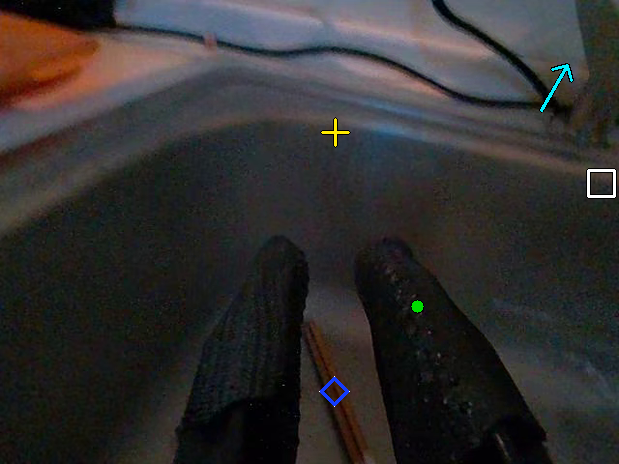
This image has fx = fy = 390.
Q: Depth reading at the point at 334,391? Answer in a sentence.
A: The z-distance from the camera to the point at 334,391 is 285 mm.
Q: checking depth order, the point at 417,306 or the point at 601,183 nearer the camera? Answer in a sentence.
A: Depth-wise, of the point at 417,306 and the point at 601,183, the nearer is the point at 417,306.
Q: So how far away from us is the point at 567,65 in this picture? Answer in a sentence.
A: The estimated depth of the point at 567,65 from the camera is 271 mm.
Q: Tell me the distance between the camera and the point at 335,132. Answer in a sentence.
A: From the lens, the point at 335,132 is about 246 mm away.
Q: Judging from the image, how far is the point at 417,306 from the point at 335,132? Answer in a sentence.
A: The direct distance between the point at 417,306 and the point at 335,132 works out to 191 mm.
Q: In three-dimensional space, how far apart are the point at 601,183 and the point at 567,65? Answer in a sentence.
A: The real-world distance between the point at 601,183 and the point at 567,65 is approximately 95 mm.
